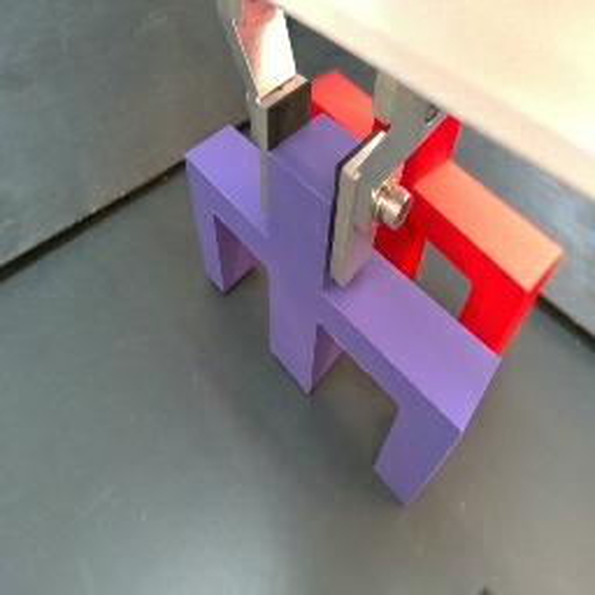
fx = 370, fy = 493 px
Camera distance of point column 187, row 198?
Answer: 11.0 inches
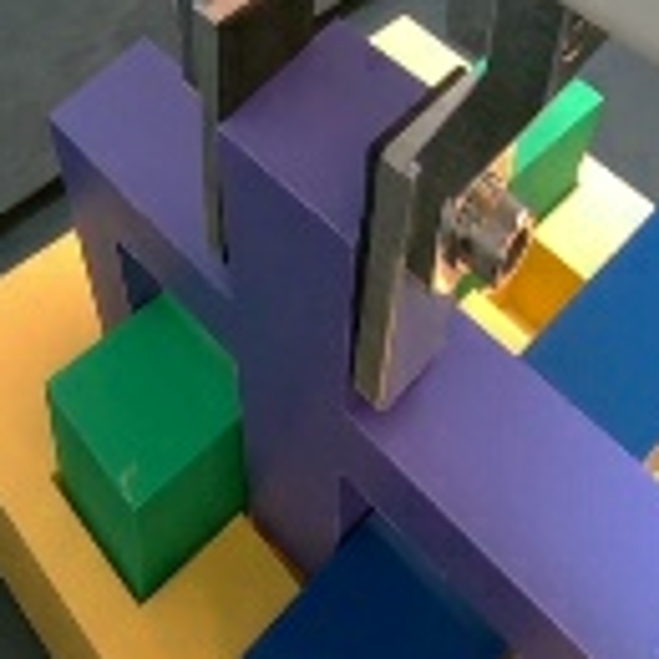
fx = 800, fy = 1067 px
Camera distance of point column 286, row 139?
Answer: 5.3 inches
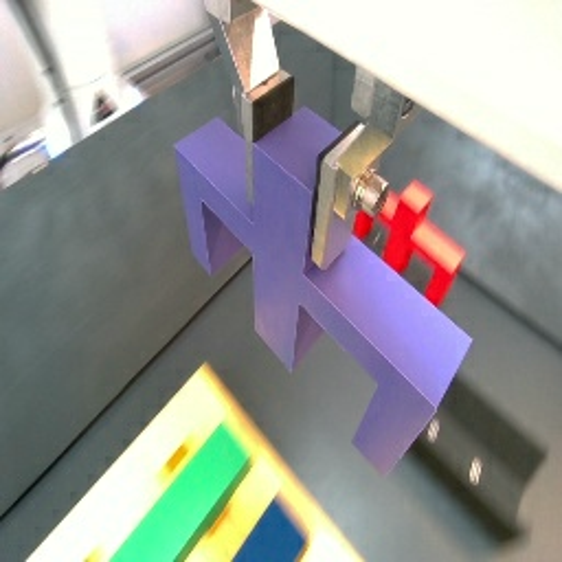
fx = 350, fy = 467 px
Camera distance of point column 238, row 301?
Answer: 19.1 inches
